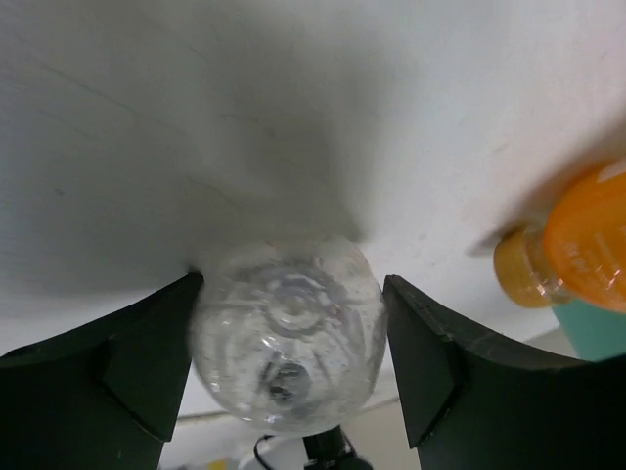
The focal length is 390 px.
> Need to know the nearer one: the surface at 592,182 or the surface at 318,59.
the surface at 318,59
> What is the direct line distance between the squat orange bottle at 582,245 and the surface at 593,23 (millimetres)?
85mm
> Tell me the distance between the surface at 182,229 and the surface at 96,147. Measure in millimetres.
39mm
